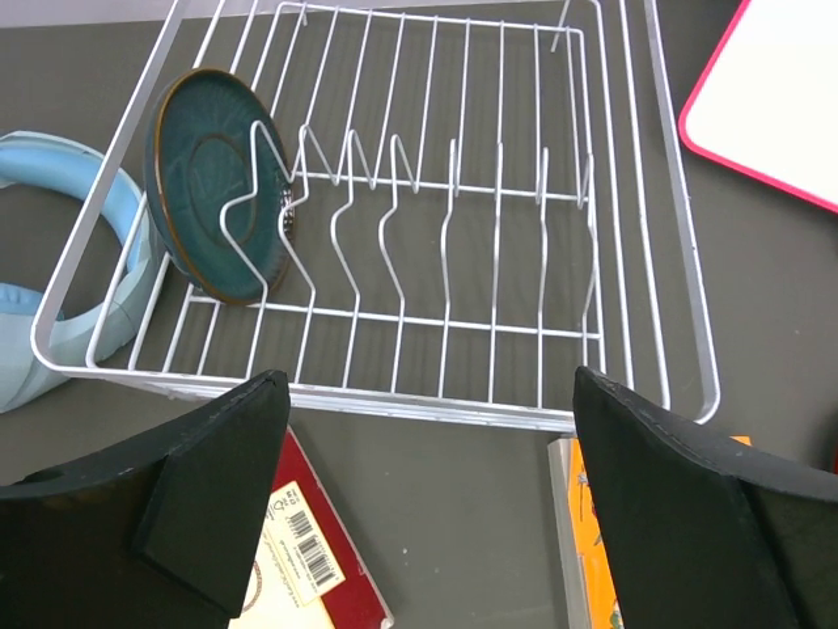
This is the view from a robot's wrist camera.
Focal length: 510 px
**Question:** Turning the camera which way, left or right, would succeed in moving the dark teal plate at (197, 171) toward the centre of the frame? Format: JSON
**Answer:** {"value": "left"}

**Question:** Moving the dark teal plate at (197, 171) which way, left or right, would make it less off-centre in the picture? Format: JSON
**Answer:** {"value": "right"}

